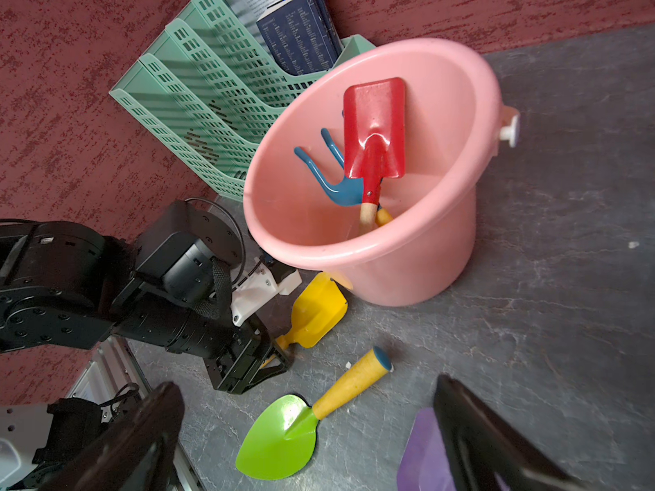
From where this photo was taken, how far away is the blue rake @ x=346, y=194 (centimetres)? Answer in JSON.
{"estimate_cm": 32.2}
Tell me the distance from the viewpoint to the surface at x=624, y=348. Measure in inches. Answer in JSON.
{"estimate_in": 9.5}
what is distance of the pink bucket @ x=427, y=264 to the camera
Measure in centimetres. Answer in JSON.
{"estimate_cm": 23.6}
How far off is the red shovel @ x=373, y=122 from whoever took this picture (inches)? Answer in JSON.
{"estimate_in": 11.4}
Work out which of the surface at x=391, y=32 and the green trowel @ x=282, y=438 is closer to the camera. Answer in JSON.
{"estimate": "green trowel @ x=282, y=438"}
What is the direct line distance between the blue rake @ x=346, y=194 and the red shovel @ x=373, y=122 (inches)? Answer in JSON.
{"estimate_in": 3.0}
